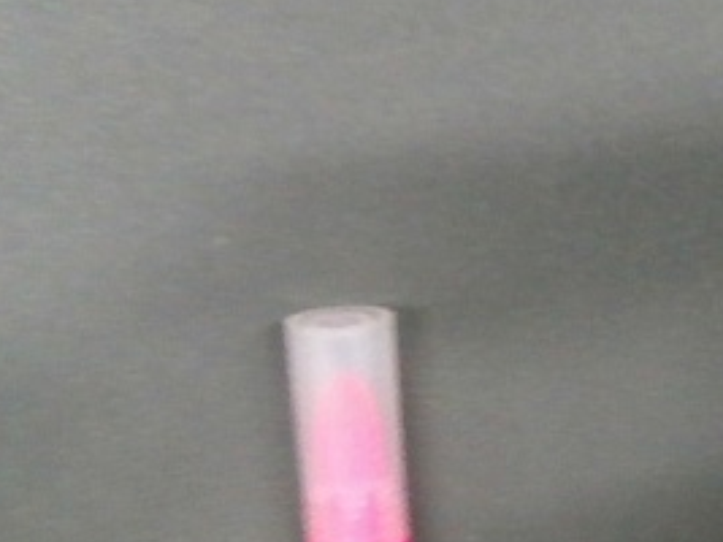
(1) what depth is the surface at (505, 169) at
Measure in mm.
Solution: Close to 151 mm.
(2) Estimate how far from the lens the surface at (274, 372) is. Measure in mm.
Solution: Depth: 158 mm.
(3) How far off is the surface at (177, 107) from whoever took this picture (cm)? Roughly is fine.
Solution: I'd say 15 cm.
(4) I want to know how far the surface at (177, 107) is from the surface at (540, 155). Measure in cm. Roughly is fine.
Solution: Best guess: 5 cm.
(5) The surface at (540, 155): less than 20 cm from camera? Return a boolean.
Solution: true
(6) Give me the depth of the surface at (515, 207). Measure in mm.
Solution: Approximately 152 mm.
